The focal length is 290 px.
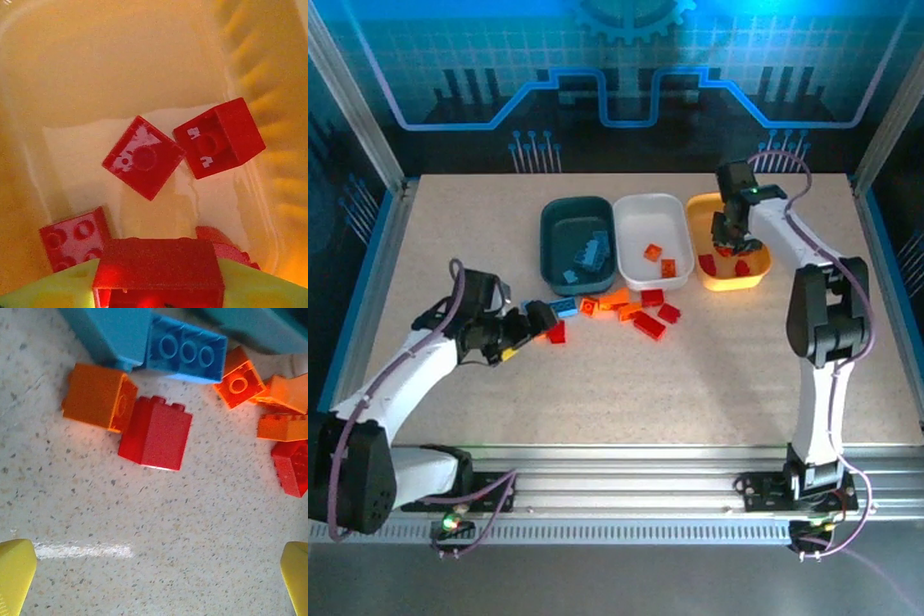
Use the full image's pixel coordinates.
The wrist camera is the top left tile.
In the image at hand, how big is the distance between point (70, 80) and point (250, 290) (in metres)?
0.15

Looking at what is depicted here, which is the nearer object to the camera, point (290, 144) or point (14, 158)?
point (290, 144)

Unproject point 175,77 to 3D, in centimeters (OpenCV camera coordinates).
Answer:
(1.2, -4.5, 17.3)

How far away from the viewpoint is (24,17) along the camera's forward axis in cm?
17.2

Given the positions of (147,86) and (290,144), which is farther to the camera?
(147,86)

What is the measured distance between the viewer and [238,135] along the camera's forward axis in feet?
0.49

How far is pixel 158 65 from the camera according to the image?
0.567 feet

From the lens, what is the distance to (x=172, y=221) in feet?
0.56

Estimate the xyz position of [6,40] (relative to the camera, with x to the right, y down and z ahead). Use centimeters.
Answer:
(-8.6, -6.6, 17.2)

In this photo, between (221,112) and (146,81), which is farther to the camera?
(146,81)

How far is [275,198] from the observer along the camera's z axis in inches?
6.61

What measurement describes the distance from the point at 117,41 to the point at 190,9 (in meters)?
0.05

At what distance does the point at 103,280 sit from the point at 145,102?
11.9cm

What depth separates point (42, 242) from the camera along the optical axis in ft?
0.51

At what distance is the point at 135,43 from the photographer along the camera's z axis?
173 millimetres

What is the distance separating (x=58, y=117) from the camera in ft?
0.56

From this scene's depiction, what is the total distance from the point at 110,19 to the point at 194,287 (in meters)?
0.16
